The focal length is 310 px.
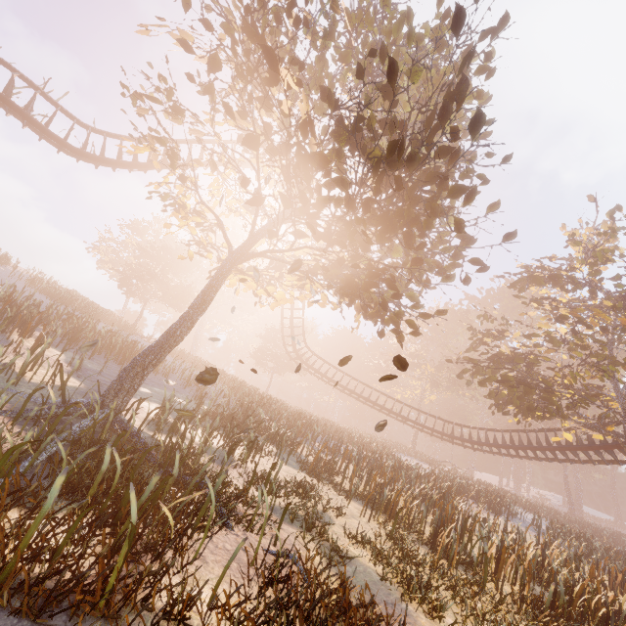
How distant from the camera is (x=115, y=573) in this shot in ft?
10.2

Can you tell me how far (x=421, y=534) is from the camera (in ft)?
32.1

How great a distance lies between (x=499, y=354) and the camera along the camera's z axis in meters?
20.5

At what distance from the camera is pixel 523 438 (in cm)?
5112

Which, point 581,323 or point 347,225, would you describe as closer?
point 347,225

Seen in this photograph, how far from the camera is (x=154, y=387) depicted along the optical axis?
45.3 ft

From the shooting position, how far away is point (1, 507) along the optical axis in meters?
3.64

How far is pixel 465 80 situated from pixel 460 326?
172 feet

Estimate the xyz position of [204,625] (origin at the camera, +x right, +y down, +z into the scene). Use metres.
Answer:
(-1.15, 3.33, 3.34)

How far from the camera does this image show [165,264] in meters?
36.4

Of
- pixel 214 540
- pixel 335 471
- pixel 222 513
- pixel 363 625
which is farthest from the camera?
pixel 335 471

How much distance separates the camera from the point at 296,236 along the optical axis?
8422mm

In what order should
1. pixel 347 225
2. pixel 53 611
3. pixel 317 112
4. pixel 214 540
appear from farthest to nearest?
pixel 317 112, pixel 347 225, pixel 214 540, pixel 53 611

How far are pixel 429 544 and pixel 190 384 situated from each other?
1354 cm

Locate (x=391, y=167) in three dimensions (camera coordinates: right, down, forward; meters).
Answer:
(1.66, -3.05, 6.58)

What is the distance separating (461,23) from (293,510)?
1056cm

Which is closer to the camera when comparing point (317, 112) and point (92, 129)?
point (317, 112)

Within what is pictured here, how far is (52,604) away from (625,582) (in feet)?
69.2

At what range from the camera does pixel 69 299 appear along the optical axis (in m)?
28.0

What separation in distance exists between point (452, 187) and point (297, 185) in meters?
3.01

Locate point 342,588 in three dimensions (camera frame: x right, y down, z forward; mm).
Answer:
(445, 4103, 4664)

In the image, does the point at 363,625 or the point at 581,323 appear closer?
the point at 363,625

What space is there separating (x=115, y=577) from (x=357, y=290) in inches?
351
